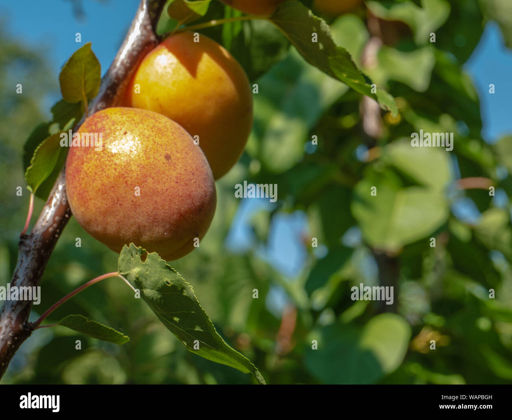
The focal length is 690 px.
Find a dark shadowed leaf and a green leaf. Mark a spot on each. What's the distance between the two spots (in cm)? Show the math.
Dark shadowed leaf: pixel (93, 329), depth ≈ 19.9 cm
Green leaf: pixel (179, 307), depth ≈ 18.8 cm
Gap across the image ≈ 2.7 cm
Depth gap = 19.9 - 18.8 = 1.1 cm
Total distance = sqrt(gap across the image^2 + depth gap^2) = sqrt(2.7^2 + 1.1^2) = 2.9 cm
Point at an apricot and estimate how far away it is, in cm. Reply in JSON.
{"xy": [140, 183], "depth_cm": 19.9}
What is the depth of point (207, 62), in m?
0.227
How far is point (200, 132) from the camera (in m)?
0.229
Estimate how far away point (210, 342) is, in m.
0.191
